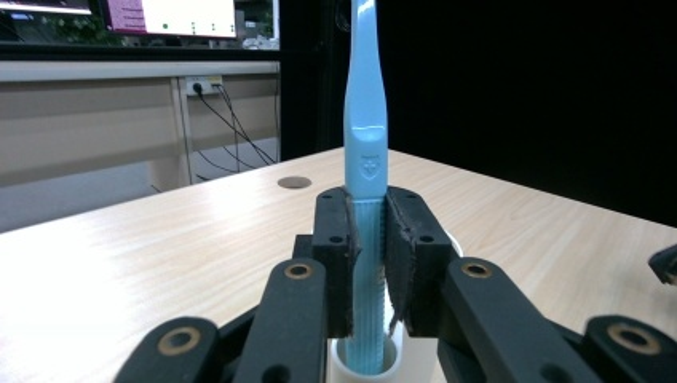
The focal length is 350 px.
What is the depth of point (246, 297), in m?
0.27
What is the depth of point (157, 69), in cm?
123.3
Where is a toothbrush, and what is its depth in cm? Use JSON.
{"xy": [364, 118], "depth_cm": 9.5}
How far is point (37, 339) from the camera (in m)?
0.22
